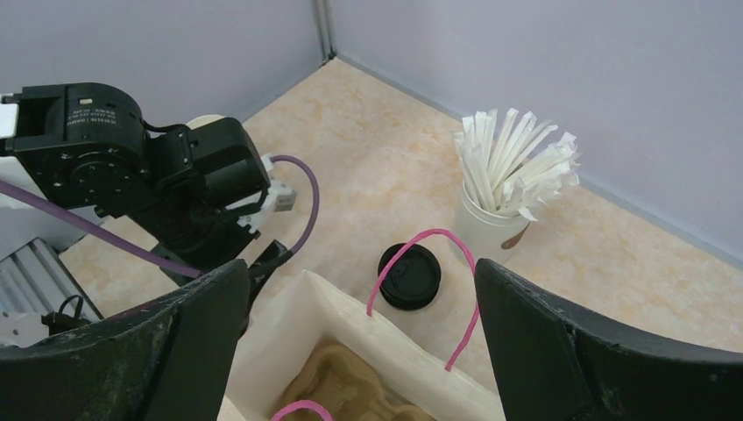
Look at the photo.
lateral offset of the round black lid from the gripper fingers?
Right by 0.062 m
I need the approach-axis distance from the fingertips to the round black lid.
0.200 m
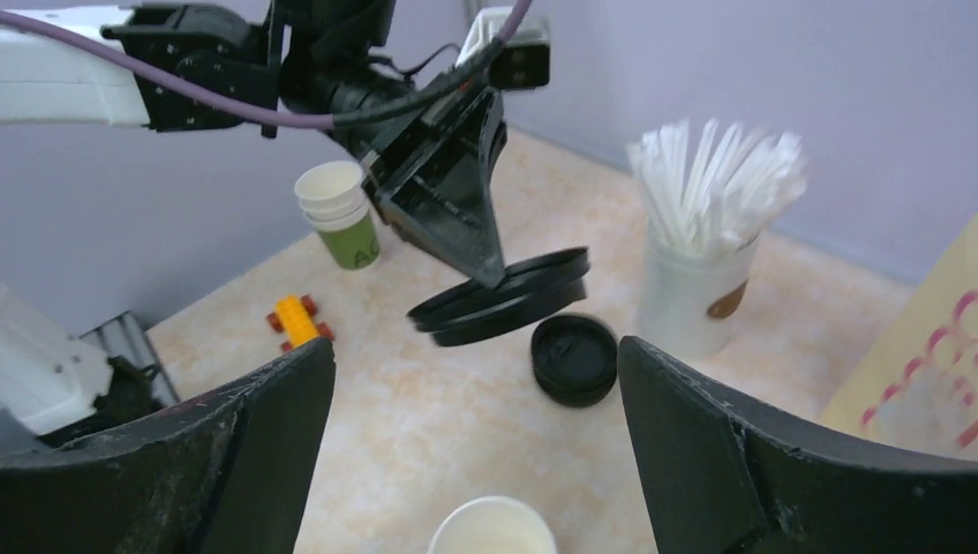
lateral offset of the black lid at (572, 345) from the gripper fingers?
Right by 0.093 m
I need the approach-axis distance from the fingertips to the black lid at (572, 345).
0.209 m
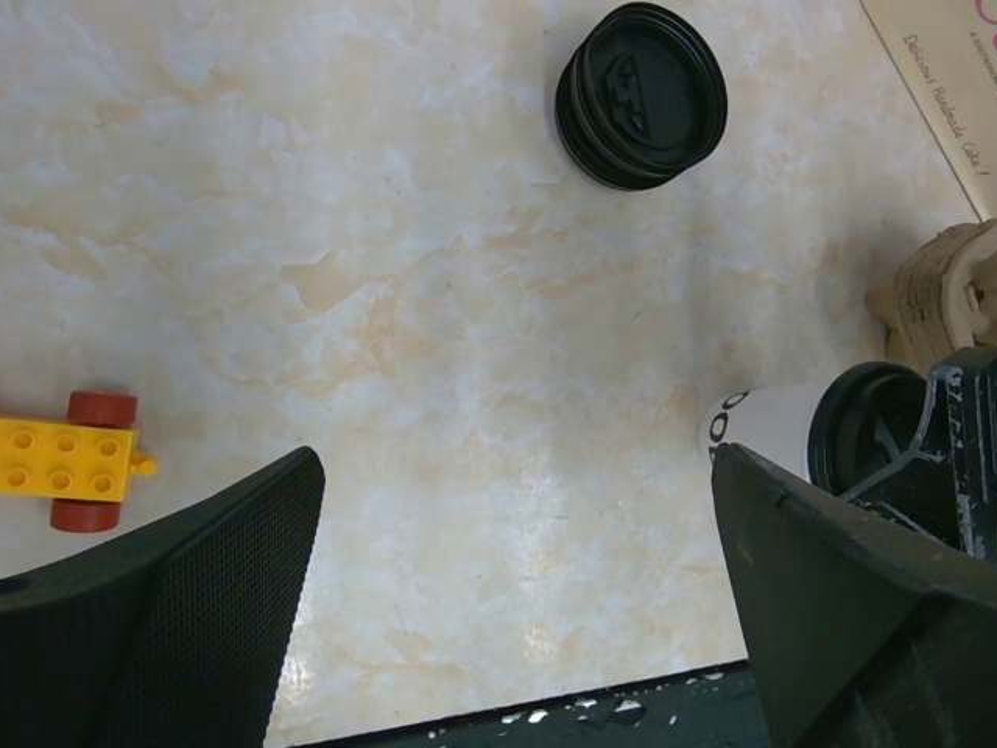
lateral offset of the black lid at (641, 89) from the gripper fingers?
Right by 0.068 m
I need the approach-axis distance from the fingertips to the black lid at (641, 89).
0.279 m
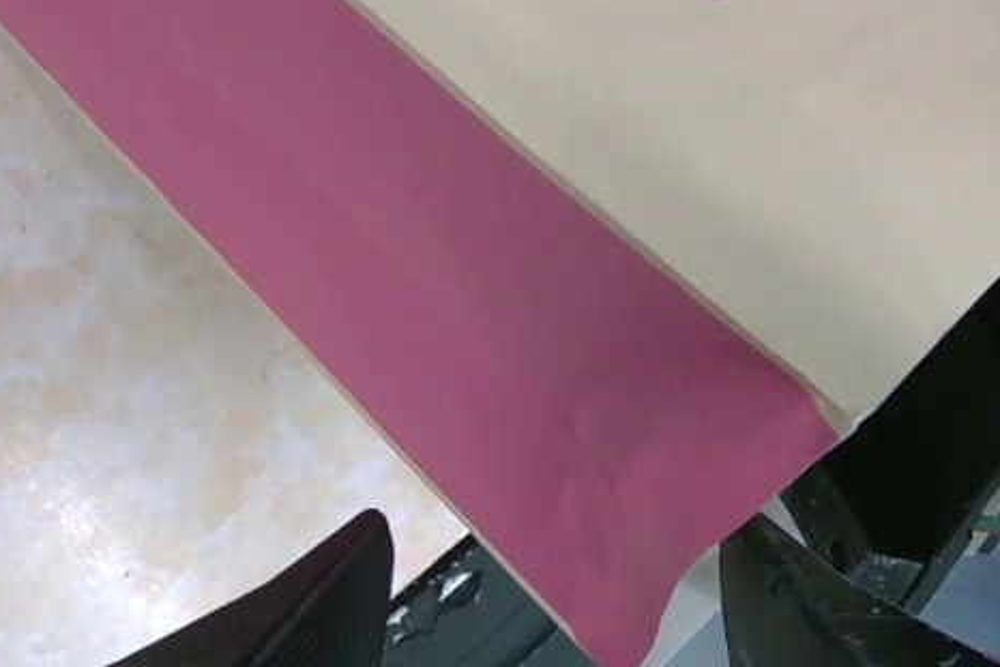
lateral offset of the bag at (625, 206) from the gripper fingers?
Right by 0.008 m
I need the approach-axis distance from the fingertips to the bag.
0.009 m
